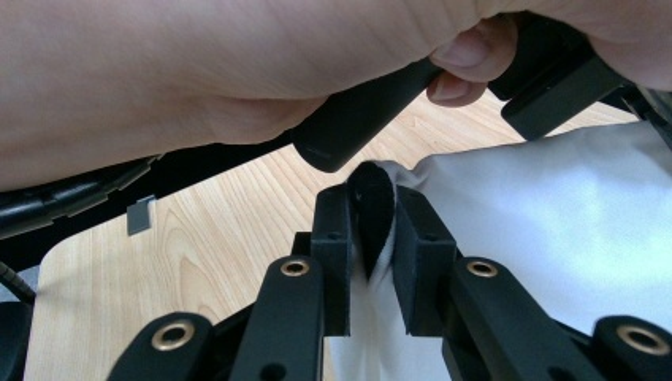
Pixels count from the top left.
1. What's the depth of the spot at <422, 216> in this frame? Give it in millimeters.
104 mm or so.
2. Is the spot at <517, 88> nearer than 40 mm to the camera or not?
no
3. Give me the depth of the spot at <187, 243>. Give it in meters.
I'd estimate 0.317 m.
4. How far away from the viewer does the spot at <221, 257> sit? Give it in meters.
Approximately 0.299 m.
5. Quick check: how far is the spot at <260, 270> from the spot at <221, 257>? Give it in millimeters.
Somewhere around 41 mm.
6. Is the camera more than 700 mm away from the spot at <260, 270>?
no
